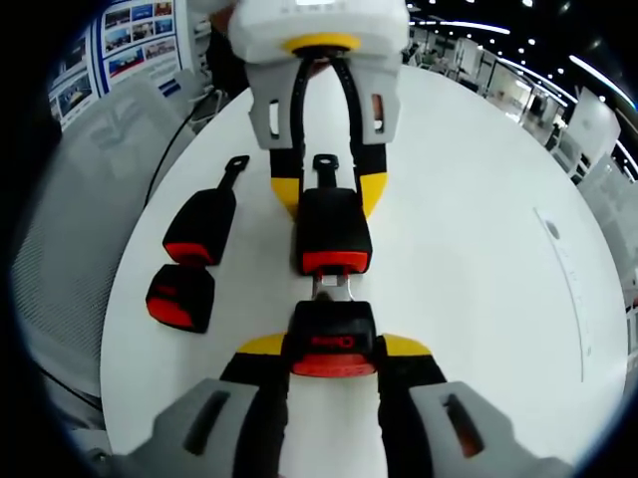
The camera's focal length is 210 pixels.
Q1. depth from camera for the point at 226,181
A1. Its depth is about 209 mm.

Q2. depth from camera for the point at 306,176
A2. Its depth is about 219 mm.

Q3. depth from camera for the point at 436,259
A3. Its depth is about 164 mm.

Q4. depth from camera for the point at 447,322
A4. Its depth is about 133 mm.

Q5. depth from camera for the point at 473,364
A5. Its depth is about 111 mm.

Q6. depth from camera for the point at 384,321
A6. Its depth is about 136 mm.

